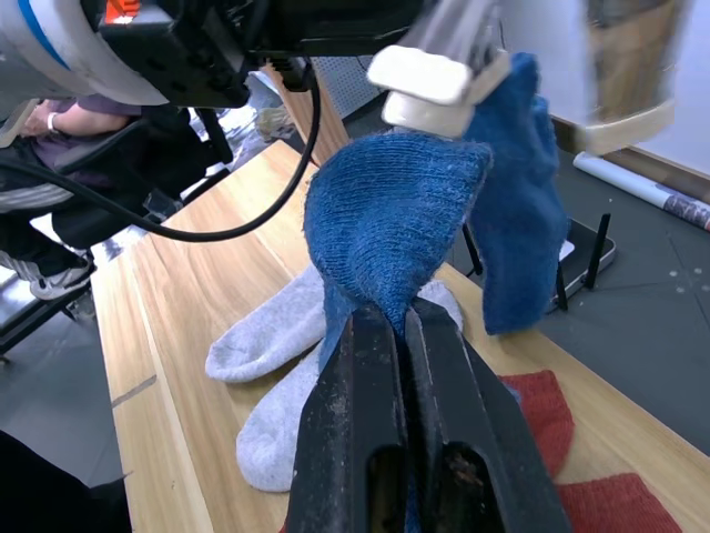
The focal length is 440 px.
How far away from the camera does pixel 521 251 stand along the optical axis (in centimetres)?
23.0

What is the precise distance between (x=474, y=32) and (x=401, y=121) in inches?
1.09

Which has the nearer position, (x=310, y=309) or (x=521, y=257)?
(x=521, y=257)

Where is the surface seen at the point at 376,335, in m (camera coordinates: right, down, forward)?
(0.004, 0.013, 0.078)

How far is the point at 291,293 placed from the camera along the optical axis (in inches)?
14.71

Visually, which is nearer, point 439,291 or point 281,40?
point 281,40

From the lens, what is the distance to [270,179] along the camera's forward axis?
0.519m

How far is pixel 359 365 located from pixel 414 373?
0.010 m

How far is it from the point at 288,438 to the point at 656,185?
112.1 cm

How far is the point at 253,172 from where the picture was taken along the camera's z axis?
545mm

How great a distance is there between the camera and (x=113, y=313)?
0.461 m

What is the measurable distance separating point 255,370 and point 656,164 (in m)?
1.125

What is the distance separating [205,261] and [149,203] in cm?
80.6

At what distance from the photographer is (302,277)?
0.382 m

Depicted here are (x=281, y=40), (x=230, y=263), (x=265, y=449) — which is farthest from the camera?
(x=230, y=263)

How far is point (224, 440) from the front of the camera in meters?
0.310

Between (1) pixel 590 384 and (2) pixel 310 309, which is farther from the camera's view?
(2) pixel 310 309

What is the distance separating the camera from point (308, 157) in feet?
0.879

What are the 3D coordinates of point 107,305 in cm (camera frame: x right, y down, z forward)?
(-27.4, 4.7, 47.3)

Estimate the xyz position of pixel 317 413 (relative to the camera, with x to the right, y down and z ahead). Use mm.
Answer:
(-6, 23, 65)

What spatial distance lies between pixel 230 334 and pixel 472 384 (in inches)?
12.72

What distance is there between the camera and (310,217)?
11.9 cm

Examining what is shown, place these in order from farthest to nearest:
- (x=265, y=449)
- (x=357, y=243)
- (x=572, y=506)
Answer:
(x=265, y=449) > (x=572, y=506) > (x=357, y=243)
